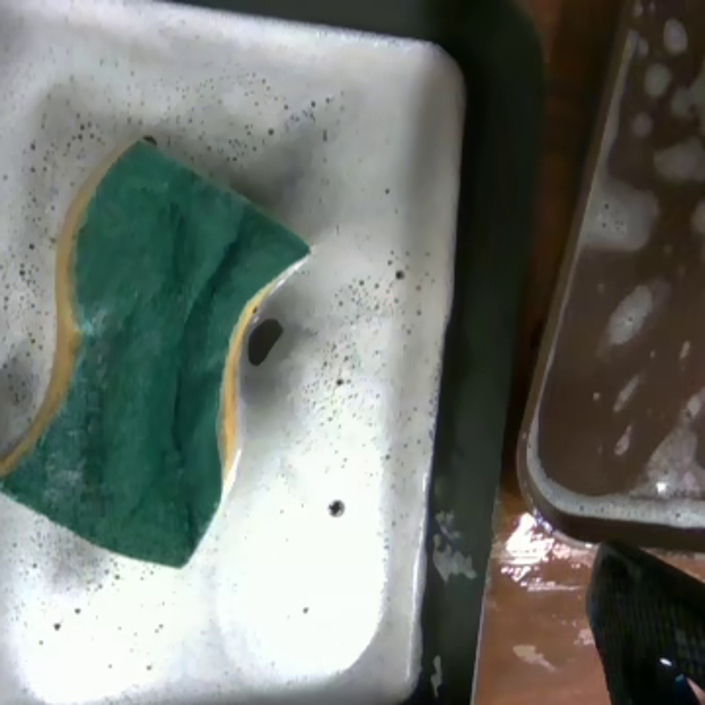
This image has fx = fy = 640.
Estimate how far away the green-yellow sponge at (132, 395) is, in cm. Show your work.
Actual span ≈ 11.3 cm
Edge pixels: (84, 538), (207, 179)
Apparent span = sqrt((207 - 84)^2 + (538 - 179)^2) = 379 px
Distance = focal length * actual span / apparent span = 640 * 11.3 / 379 = 19.1 cm
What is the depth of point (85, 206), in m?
0.181
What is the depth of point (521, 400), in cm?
25.7
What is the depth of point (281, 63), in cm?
20.9
